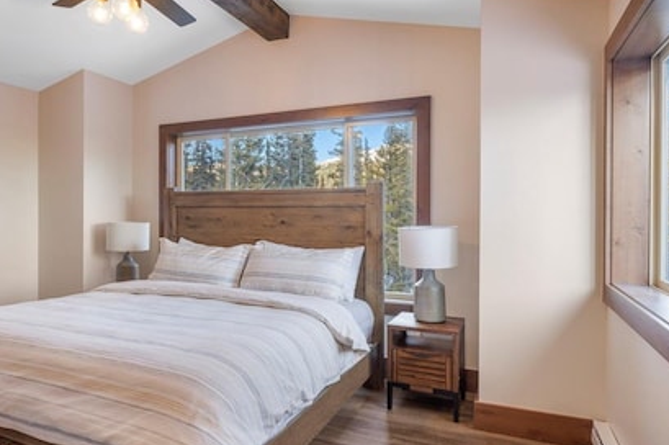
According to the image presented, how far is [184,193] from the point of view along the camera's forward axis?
4145 mm

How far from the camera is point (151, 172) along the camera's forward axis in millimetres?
4509

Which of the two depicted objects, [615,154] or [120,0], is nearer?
[120,0]

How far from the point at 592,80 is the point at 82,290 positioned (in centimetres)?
411

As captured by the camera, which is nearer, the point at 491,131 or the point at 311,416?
the point at 311,416

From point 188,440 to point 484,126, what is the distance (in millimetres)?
2323

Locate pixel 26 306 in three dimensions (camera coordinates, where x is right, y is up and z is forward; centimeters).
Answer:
(-172, -47, 245)

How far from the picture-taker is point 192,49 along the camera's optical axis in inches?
166

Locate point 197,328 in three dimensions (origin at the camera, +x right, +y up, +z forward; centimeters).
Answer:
(-64, -49, 213)

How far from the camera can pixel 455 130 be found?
11.5ft

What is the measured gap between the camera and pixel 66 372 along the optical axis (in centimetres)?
171

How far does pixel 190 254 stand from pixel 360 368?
154cm

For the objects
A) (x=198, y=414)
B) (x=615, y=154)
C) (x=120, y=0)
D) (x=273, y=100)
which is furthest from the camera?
(x=273, y=100)

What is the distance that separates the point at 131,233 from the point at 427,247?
2.58 meters

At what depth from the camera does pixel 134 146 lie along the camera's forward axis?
4583 millimetres

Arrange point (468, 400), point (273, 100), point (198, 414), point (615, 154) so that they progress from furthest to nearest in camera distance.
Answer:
point (273, 100)
point (468, 400)
point (615, 154)
point (198, 414)

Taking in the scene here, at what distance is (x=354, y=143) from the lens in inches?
154

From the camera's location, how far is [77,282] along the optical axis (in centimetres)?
406

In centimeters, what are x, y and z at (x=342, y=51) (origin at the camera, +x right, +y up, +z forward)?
(4, 135, 380)

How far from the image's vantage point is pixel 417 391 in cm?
317

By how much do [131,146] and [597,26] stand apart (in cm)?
390

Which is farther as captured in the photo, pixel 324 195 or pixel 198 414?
pixel 324 195

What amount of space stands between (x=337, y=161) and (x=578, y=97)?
1770 mm
